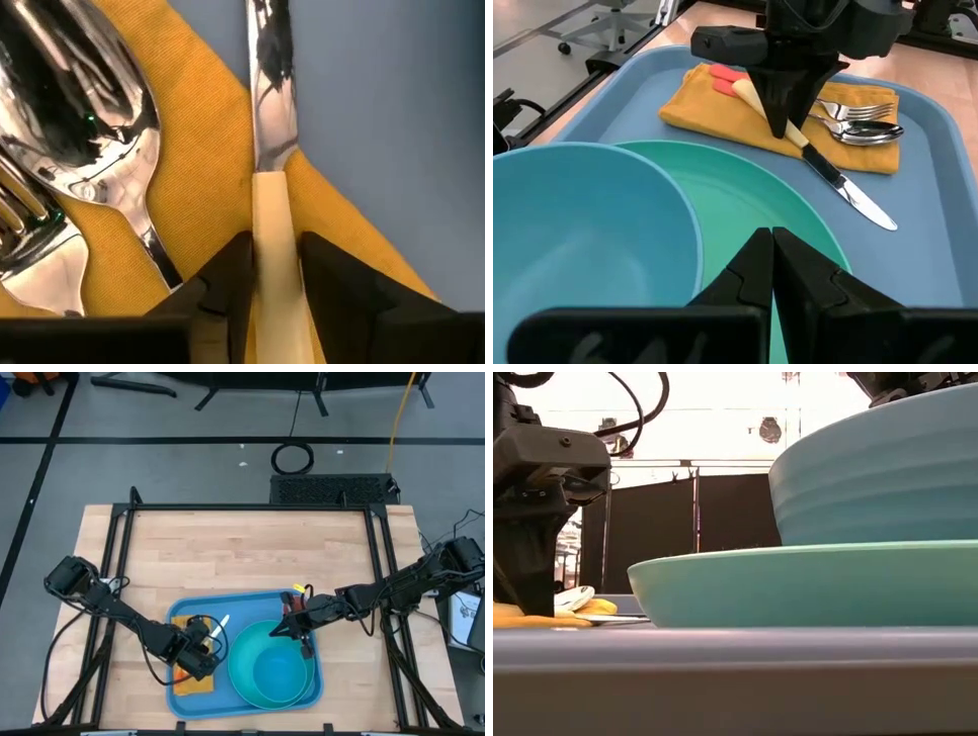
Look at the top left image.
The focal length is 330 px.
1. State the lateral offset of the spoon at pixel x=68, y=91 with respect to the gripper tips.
left: 5.3 cm
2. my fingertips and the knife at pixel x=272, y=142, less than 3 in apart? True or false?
true
